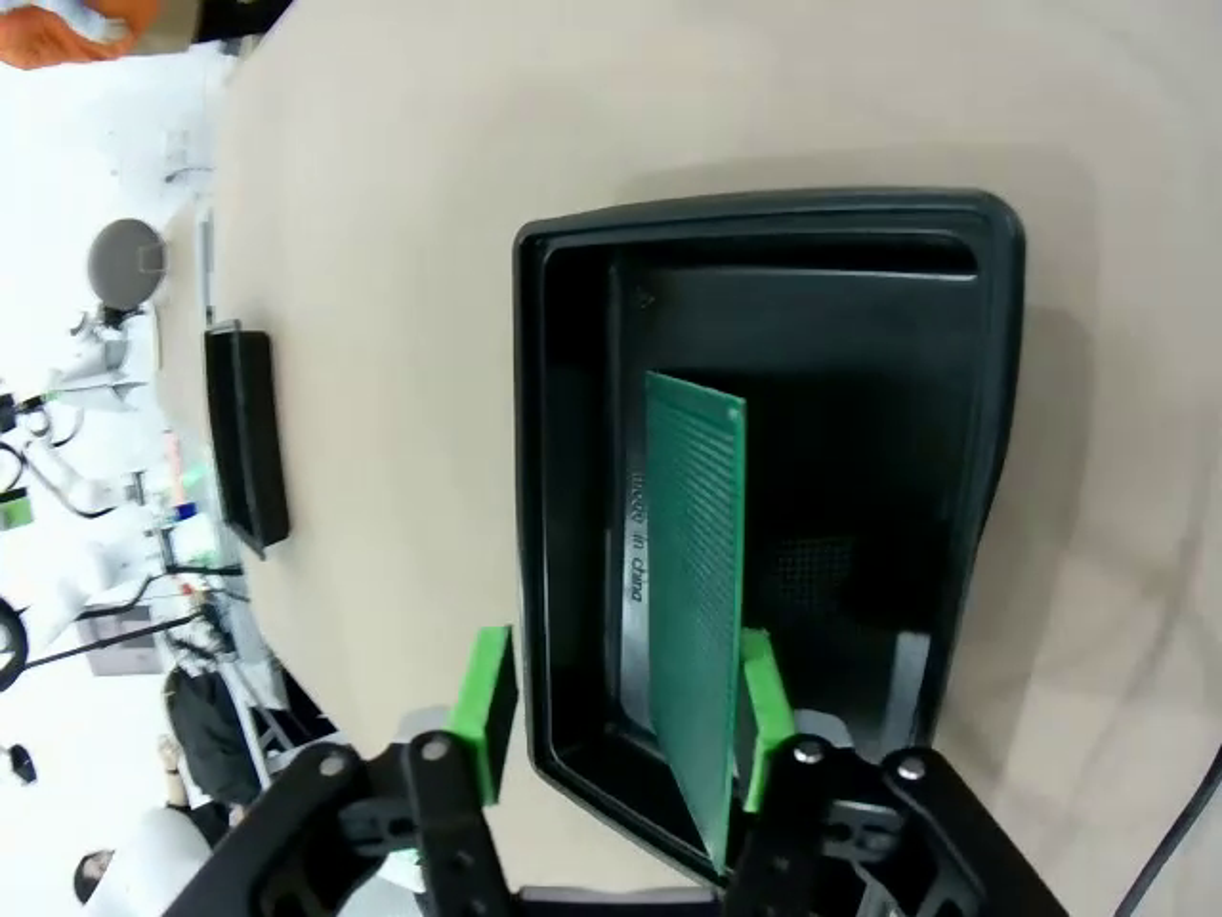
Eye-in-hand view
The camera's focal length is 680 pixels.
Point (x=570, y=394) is 2 cm above the table.
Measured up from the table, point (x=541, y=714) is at 3 cm.
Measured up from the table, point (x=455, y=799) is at 12 cm.
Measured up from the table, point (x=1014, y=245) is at 3 cm.
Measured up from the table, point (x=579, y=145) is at 0 cm.
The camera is 15 cm above the table.
